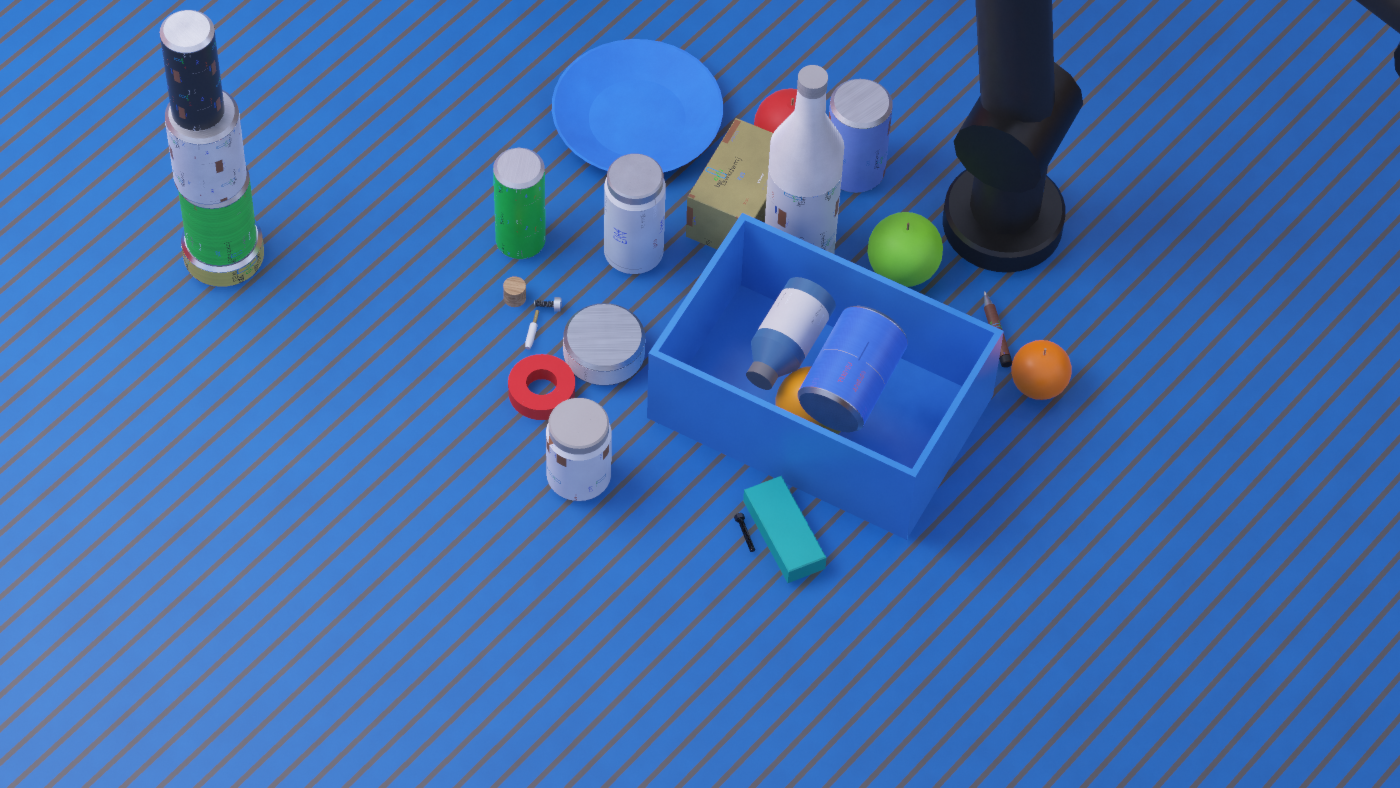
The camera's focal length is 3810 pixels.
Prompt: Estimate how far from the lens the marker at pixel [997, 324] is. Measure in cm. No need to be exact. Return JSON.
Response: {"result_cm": 400}

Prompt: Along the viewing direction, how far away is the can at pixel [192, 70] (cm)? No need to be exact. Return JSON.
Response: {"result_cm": 372}

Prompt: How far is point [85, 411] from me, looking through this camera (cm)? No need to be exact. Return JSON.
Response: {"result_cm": 392}

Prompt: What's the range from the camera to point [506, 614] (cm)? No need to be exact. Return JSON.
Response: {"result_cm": 380}

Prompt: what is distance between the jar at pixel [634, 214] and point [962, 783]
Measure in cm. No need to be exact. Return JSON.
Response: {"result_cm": 69}

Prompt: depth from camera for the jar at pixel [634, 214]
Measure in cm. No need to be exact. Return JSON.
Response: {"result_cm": 394}

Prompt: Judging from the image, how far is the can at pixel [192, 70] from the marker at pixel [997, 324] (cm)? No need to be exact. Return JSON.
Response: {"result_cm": 89}

